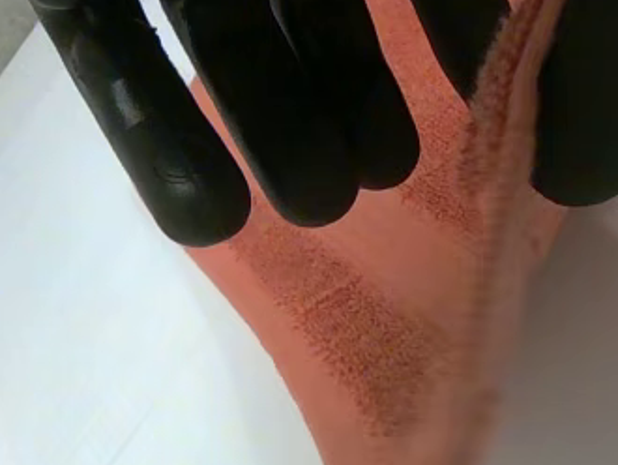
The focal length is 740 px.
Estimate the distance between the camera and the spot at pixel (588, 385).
19.7 centimeters
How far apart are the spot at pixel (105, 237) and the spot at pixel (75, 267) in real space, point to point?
2.9 centimeters
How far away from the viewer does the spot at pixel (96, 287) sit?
42.8 centimeters
